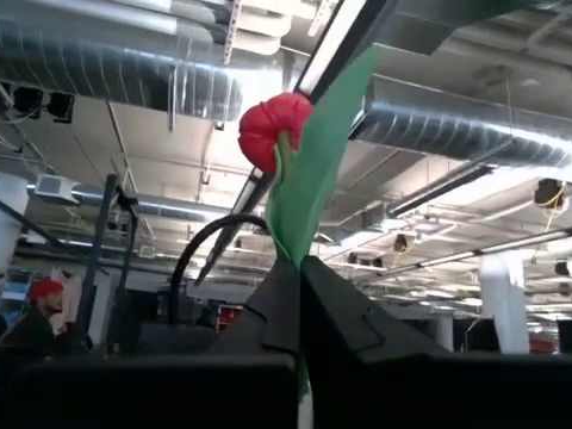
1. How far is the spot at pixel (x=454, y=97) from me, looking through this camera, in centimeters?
284.3 cm
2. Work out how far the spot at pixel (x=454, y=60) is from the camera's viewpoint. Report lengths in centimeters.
262.6 cm
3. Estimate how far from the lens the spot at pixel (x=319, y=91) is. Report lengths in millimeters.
1859 mm
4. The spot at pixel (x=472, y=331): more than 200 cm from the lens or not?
yes
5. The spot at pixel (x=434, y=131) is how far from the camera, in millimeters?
2915 mm
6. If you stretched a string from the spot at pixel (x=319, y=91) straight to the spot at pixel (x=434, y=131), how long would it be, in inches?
55.2 in
